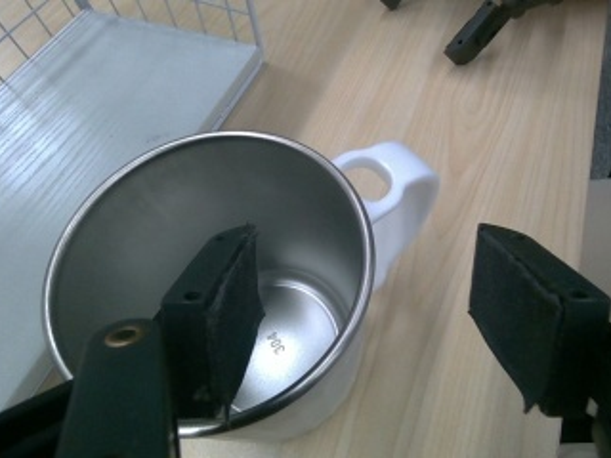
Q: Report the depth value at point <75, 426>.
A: ~5.2 cm
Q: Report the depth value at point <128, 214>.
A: ~13.8 cm
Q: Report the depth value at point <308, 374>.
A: ~9.3 cm
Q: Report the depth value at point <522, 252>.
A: ~8.3 cm
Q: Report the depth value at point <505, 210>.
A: ~22.4 cm
